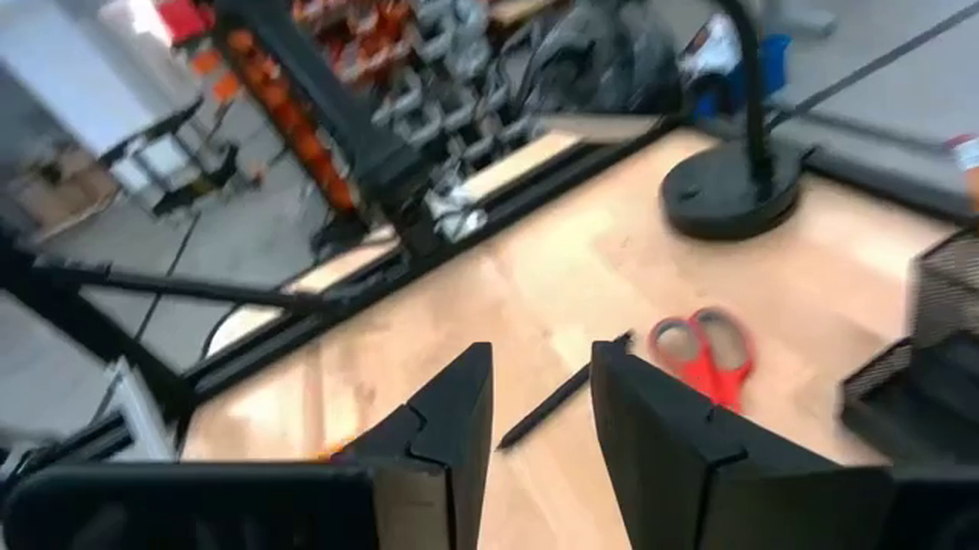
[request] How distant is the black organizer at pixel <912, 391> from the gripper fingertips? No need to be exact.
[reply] 12 in
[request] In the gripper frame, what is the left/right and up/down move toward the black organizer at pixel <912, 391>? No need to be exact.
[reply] right by 10 in, down by 4 in
